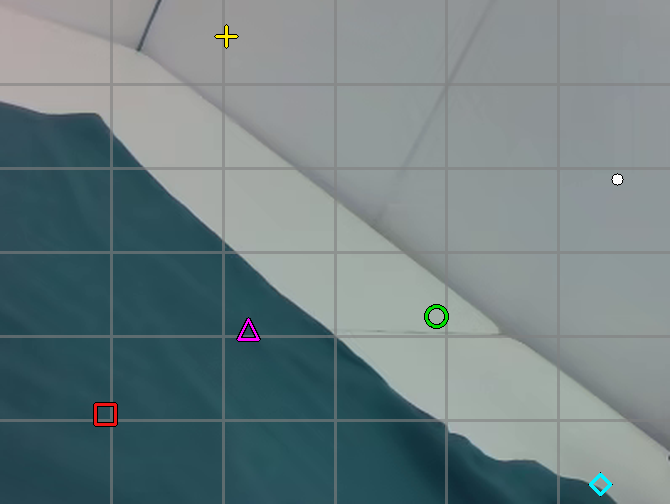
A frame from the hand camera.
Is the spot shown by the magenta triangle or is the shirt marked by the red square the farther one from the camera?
The spot shown by the magenta triangle.
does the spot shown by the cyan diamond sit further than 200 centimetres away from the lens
No.
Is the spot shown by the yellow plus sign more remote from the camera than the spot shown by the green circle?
Yes.
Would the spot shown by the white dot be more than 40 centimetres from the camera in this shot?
Yes.
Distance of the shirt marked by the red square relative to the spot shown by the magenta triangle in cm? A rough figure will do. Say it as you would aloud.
Seventeen centimetres.
